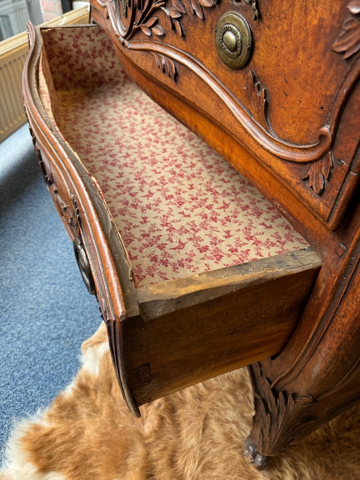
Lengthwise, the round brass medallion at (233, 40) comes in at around 0.065 m.
